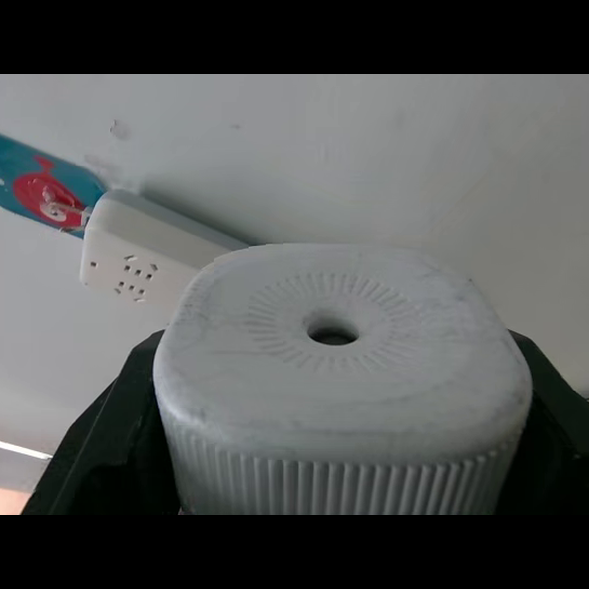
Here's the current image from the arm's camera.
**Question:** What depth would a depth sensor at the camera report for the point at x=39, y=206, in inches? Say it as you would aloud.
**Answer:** Ten inches.

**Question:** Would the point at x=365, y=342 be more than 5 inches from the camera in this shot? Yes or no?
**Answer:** No.

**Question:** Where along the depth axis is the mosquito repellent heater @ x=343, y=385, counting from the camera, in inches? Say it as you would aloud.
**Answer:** Two inches.

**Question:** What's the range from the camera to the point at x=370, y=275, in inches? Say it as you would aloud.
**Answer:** Three inches.

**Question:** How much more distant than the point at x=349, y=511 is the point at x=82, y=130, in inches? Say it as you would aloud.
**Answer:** Six inches.

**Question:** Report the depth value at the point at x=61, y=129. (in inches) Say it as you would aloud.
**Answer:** Eight inches.

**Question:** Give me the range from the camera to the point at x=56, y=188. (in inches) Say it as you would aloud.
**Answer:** Ten inches.

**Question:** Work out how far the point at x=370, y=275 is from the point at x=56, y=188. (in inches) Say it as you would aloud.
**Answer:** Nine inches.

